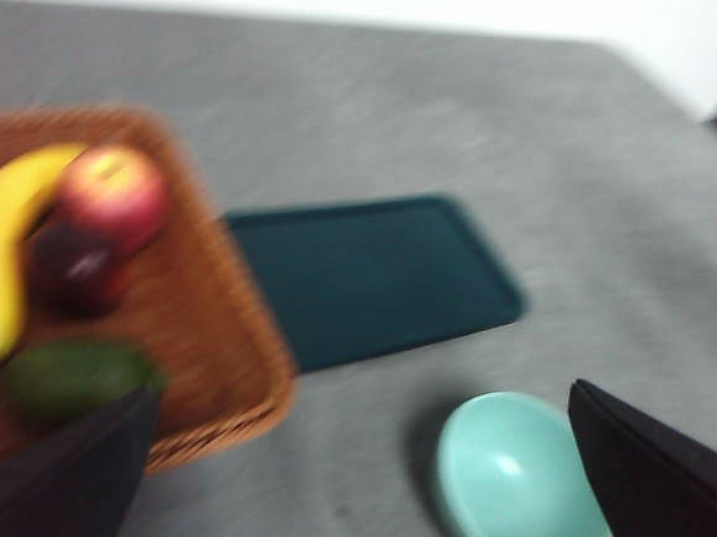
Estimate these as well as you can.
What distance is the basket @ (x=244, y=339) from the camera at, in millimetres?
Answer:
roughly 362 mm
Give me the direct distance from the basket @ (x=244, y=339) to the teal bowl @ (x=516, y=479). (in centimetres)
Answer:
roughly 21.7 cm
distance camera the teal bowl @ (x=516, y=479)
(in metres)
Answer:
roughly 0.400 m
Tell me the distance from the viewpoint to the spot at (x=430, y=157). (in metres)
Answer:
roughly 0.639 m
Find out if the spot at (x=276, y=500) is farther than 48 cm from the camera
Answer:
no
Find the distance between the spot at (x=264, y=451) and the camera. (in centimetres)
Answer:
roughly 37.4 cm
